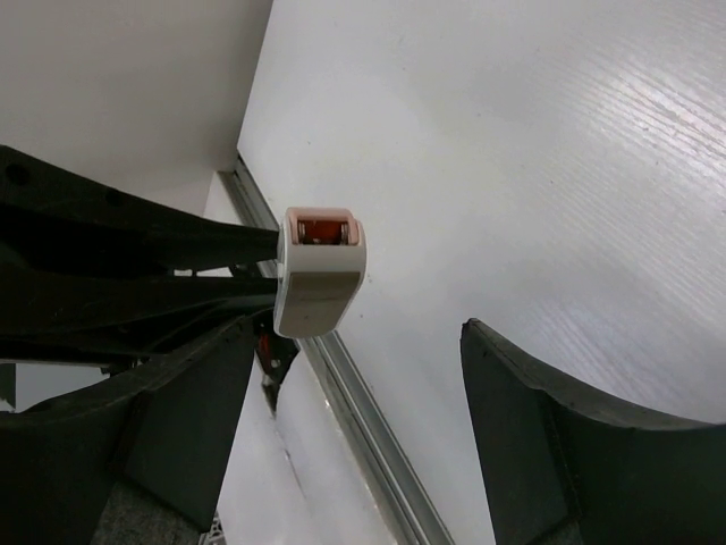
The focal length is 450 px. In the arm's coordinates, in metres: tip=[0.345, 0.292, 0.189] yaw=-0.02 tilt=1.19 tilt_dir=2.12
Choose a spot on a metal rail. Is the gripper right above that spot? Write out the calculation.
Metal rail: at (414, 521)
Where the gripper would land: (603, 307)
Offset right in the image ≈ -0.170 m
Offset up in the image ≈ -0.195 m
Image right, in the arm's axes = (cos(yaw), sin(yaw)) = (cos(-0.02), sin(-0.02)) = (1.000, -0.020)
Image up, in the arm's axes = (-sin(yaw), cos(yaw)) = (0.020, 1.000)
Move = offset right · image right + offset up · image up = -0.170 · (1.000, -0.020) + (-0.195) · (0.020, 1.000) = (-0.174, -0.192) m
New position = tip + move = (0.345, 0.292) + (-0.174, -0.192) = (0.171, 0.100) m
Length of the move = √((-0.174)² + (-0.192)²) = 0.259 m
Lined up (within 0.02 m)? 0.259 ≥ 0.02, so no
